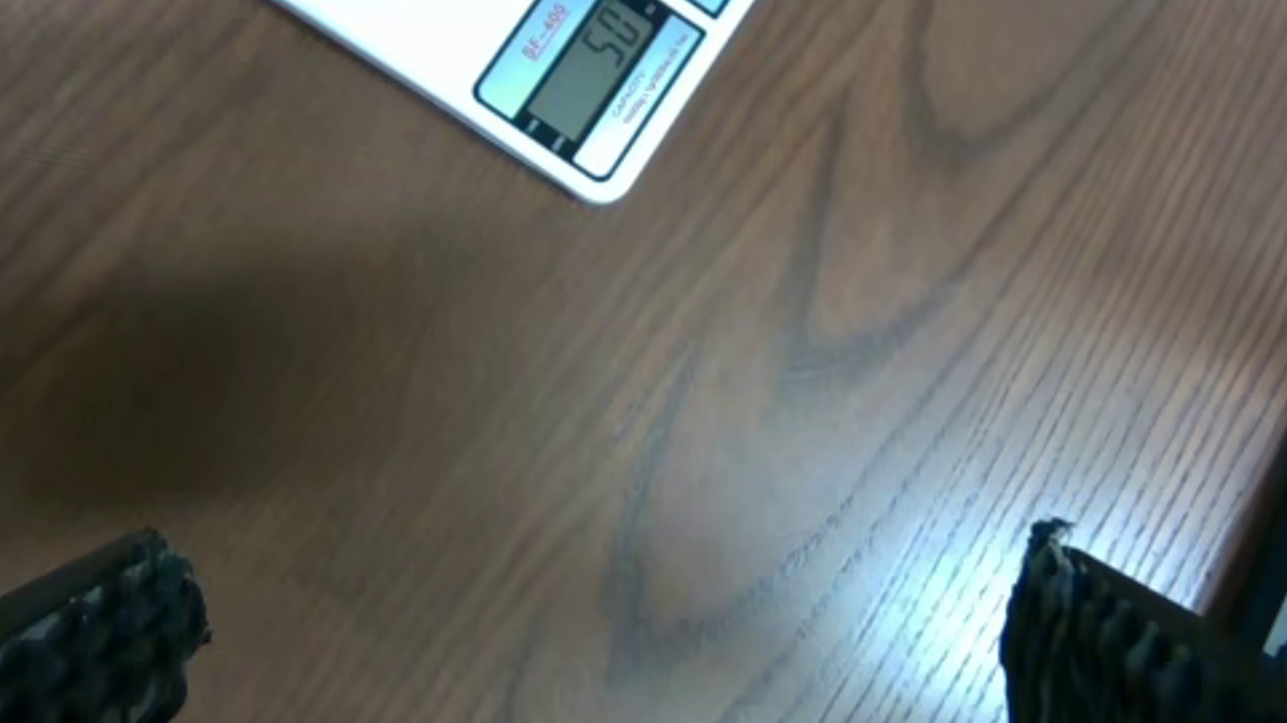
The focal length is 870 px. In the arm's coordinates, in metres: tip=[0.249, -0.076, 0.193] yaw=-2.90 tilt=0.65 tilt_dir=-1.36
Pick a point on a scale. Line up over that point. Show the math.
Scale: at (627, 6)
Going straight down, the gripper lands at: (589, 504)
Error right in the picture ≈ 0.009 m
Error up in the picture ≈ 0.171 m
Picture right, in the arm's axes = (cos(yaw), sin(yaw)) = (cos(-2.90), sin(-2.90)) = (-0.971, -0.239)
Picture up, in the arm's axes = (-sin(yaw), cos(yaw)) = (0.239, -0.971)
Move = error right * picture right + error up * picture up = 0.009 * (-0.971, -0.239) + 0.171 * (0.239, -0.971) = (0.032, -0.168) m
New position = tip + move = (0.249, -0.076) + (0.032, -0.168) = (0.281, -0.244) m
Distance to move = sqrt(0.032^2 + (-0.168)^2) = 0.171 m
Lined up already (within 0.02 m)? 0.171 >= 0.02, so no
